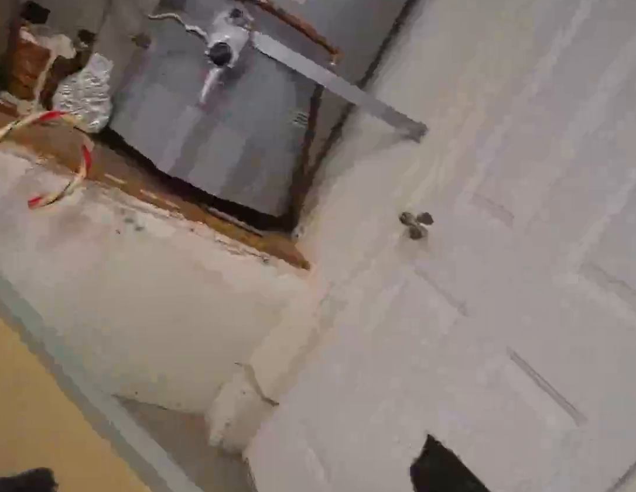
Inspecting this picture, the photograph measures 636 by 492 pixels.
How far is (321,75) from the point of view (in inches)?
57.37

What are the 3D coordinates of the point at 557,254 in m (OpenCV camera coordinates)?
(0.446, 0.010, 1.092)

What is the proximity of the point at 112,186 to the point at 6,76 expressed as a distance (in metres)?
0.473

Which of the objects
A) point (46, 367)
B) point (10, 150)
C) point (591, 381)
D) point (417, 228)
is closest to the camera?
point (46, 367)

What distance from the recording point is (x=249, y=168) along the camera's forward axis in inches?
60.81

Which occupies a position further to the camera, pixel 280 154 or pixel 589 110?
pixel 280 154

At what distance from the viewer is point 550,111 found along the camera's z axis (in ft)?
4.063

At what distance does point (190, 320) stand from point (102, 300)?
253 millimetres

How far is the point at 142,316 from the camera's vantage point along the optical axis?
149.5cm

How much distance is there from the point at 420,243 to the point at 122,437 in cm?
117.0

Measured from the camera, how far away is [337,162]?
1752 mm

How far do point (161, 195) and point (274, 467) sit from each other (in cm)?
79.0

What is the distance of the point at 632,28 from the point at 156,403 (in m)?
1.508

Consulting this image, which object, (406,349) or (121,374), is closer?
(406,349)

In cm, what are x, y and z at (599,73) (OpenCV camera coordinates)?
(55.9, -34.7, 117.4)

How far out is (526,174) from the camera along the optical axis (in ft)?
4.026

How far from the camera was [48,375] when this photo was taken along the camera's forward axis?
1.005ft

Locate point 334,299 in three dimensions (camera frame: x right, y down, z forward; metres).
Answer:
(0.051, 0.135, 1.560)

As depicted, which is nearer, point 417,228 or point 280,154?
point 417,228

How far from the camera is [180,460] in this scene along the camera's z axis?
1.490 meters

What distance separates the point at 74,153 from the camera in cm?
128.9

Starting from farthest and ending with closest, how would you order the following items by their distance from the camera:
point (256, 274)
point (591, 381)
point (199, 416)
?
point (199, 416) → point (256, 274) → point (591, 381)

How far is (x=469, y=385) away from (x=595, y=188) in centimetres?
43.1
